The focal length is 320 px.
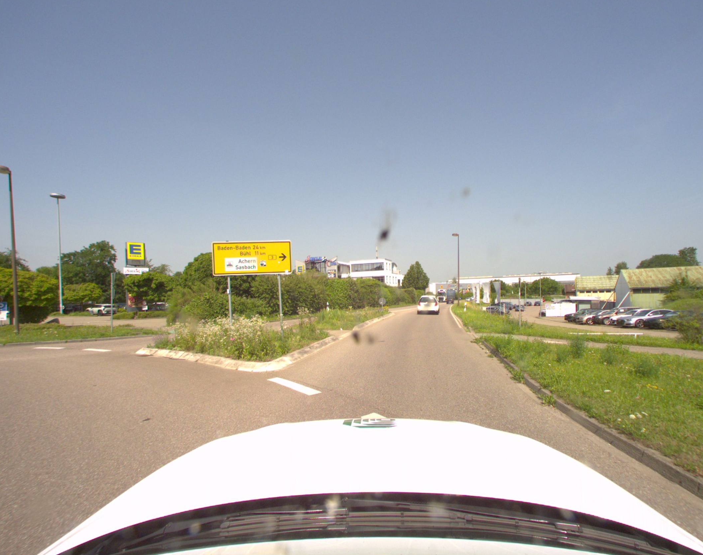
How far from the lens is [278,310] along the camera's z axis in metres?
25.3

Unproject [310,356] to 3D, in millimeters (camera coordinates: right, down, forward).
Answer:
(-1100, 2097, 8588)

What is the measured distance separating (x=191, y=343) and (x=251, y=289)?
54.2 feet

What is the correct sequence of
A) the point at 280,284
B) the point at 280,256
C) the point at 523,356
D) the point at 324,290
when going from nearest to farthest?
the point at 523,356 → the point at 280,256 → the point at 280,284 → the point at 324,290

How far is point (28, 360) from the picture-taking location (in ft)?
31.5

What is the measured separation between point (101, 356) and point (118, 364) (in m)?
2.44

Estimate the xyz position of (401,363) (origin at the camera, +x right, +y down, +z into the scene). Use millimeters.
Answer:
(1142, 1944, 7198)

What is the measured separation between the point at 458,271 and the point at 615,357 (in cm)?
2900

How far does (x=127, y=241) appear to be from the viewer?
3710cm

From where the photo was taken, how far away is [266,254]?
1113cm

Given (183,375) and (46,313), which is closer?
(183,375)

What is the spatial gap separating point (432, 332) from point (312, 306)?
16991mm

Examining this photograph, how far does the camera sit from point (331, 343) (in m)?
10.6

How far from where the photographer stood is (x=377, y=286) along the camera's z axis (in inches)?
1687

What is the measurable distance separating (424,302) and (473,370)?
1966cm

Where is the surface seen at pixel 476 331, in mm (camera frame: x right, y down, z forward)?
(5265, 2262, 13206)

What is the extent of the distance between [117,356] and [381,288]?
3574cm

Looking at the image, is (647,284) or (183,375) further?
(647,284)

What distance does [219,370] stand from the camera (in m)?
7.22

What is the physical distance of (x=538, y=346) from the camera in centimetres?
712

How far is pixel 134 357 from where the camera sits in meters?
9.57

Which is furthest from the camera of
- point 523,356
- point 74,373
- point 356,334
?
point 356,334

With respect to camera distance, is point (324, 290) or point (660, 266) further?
point (660, 266)
